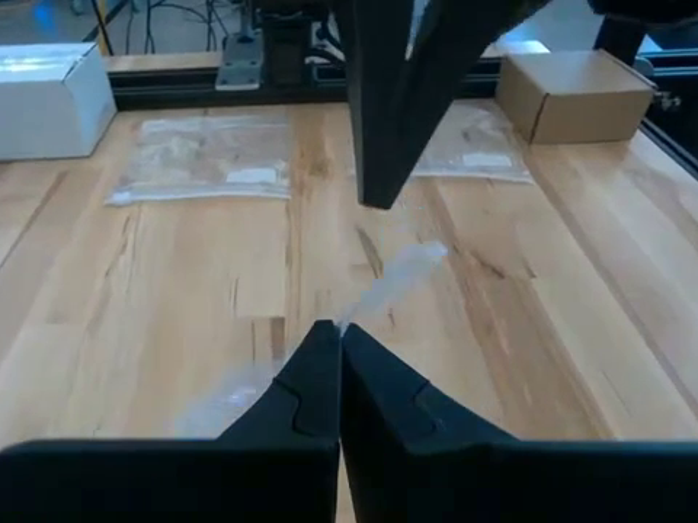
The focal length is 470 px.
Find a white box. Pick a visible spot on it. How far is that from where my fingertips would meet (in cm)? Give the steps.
Where the fingertips would meet: pixel (338, 348), depth ~ 11.0 cm
White box: pixel (7, 102), depth ~ 42.7 cm
Ahead = object depth - fingertip depth = 42.7 - 11.0 = 31.7 cm
Right of the fingertips ~ -27.2 cm
Down from the fingertips ~ -16.9 cm
Straight-line distance = sqrt(ahead**2 + right**2 + down**2) = sqrt(31.7**2 + (-27.2)**2 + (-16.9)**2) = 45.1 cm
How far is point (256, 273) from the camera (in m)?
0.34
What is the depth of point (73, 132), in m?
0.45
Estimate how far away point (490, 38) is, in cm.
12.0
